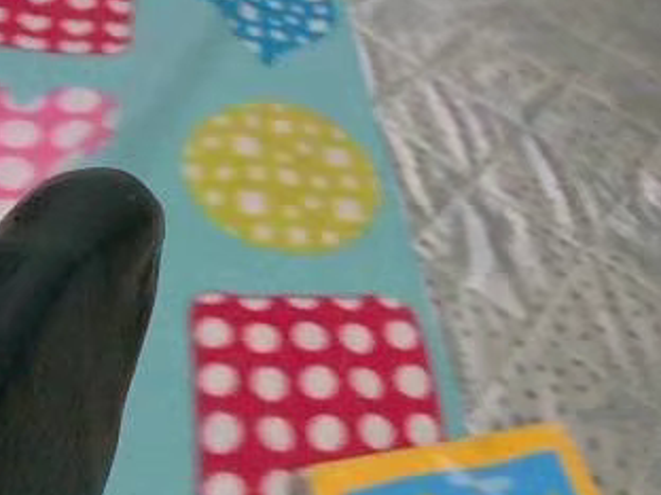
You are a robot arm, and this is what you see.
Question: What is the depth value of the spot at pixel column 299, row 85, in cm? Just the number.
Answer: 63.0

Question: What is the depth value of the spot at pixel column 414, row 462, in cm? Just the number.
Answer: 44.3

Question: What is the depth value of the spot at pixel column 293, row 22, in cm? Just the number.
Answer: 68.3

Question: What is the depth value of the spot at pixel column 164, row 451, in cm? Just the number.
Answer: 41.6

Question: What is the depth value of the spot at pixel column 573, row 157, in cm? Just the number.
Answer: 67.3

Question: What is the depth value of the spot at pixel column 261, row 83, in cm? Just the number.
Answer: 61.7

